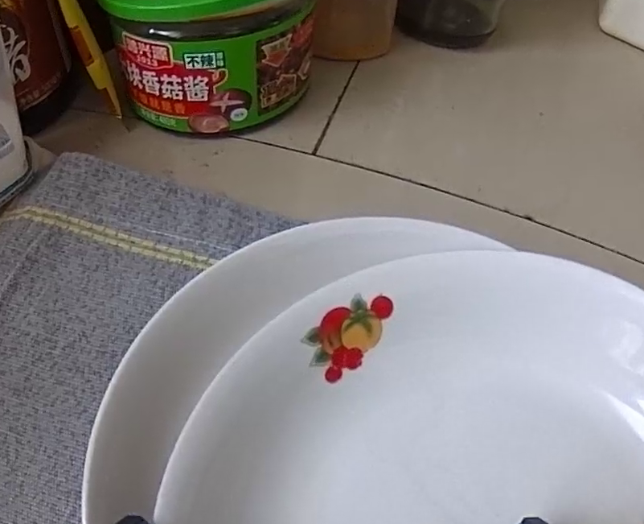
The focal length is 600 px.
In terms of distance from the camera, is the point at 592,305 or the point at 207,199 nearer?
the point at 592,305

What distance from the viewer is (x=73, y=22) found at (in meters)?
0.223

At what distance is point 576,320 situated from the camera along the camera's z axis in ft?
0.521

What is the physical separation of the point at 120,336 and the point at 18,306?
49 millimetres

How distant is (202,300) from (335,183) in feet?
0.350

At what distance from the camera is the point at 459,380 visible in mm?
161

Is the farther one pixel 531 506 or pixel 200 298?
pixel 200 298

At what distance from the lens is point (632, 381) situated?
0.505 feet

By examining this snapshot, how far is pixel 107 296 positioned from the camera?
0.741 feet

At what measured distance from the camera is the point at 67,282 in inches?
9.03

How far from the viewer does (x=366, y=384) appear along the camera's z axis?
15.8cm

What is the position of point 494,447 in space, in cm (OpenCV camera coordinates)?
(4.7, 5.0, 15.4)

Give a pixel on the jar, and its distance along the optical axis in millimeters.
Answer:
(215, 43), 235 millimeters

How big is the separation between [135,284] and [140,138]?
88mm

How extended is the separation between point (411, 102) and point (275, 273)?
0.155 m

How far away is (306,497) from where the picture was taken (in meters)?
0.144

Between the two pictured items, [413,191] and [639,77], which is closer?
[413,191]

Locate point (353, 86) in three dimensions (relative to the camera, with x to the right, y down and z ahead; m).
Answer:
(0.016, -0.093, 0.308)
